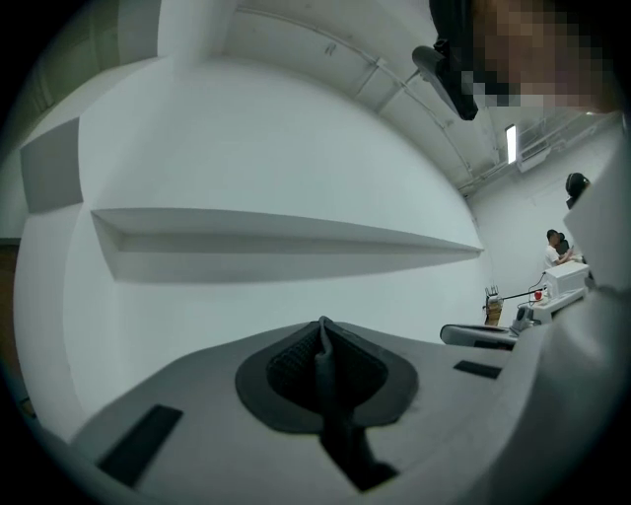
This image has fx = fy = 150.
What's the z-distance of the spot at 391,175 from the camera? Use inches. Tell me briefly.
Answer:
Around 27.9 inches.
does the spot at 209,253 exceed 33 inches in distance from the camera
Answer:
no
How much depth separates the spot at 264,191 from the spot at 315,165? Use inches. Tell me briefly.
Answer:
4.2 inches, approximately.
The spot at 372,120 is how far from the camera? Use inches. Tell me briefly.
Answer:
37.4 inches.
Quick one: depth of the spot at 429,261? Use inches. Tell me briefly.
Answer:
36.6 inches, roughly.
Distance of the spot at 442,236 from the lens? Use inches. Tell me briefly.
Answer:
The spot at 442,236 sits about 32.2 inches away.
